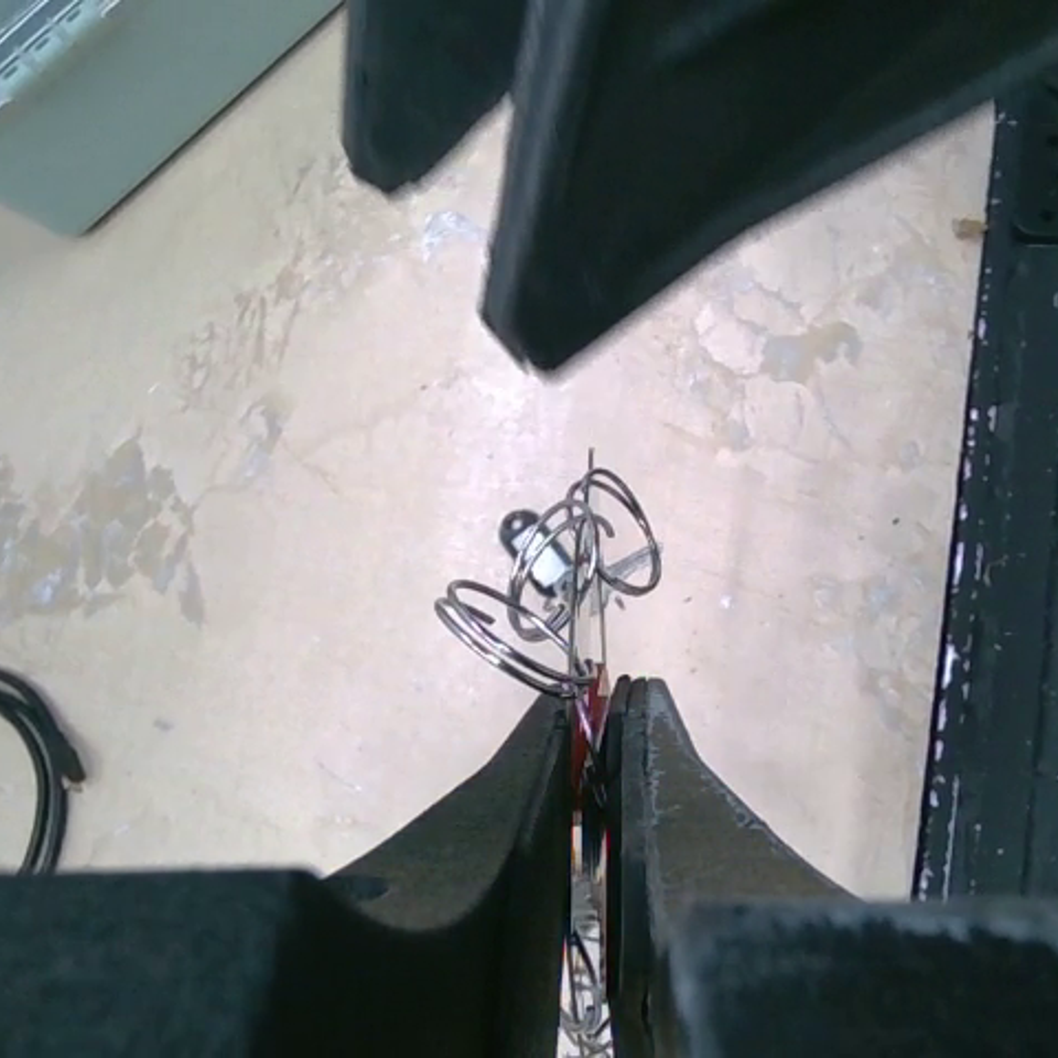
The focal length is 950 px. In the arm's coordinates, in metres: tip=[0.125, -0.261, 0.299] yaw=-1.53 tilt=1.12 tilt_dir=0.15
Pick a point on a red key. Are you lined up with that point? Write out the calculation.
Red key: pixel (594, 713)
Going straight down, the gripper lands at: (774, 762)
Error right in the picture ≈ -0.001 m
Error up in the picture ≈ -0.004 m
Picture right, in the arm's axes = (cos(yaw), sin(yaw)) = (cos(-1.53), sin(-1.53)) = (0.041, -0.999)
Picture up, in the arm's axes = (-sin(yaw), cos(yaw)) = (0.999, 0.041)
Move = error right * picture right + error up * picture up = -0.001 * (0.041, -0.999) + (-0.004) * (0.999, 0.041) = (-0.004, 0.001) m
Goal = tip + move = (0.125, -0.261) + (-0.004, 0.001) = (0.121, -0.260) m
Length of the move = sqrt((-0.004)^2 + 0.001^2) = 0.004 m
Lined up (within 0.02 m)? 0.004 < 0.02, so yes
